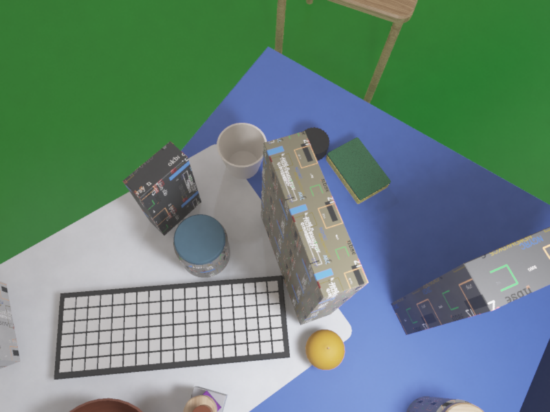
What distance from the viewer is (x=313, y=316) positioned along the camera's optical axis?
2.209 feet

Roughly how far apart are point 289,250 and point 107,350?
333mm

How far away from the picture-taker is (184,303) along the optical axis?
0.730 metres

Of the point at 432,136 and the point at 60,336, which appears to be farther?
the point at 432,136

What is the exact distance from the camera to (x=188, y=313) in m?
0.722

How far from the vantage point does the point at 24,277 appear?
29.46 inches

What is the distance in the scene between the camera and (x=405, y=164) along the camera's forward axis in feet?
2.797

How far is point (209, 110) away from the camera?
5.731 feet

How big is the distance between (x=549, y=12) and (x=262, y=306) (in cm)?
202.3

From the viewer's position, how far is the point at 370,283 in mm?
770

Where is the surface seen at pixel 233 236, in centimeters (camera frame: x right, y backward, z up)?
(-7.2, -78.7, -5.3)

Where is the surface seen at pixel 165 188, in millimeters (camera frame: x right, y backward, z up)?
(-158, -656, 25)

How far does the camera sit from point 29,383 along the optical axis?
0.692 m

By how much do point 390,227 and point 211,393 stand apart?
15.93 inches

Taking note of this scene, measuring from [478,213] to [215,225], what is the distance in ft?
1.566

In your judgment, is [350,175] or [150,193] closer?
[150,193]

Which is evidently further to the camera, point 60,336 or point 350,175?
point 350,175
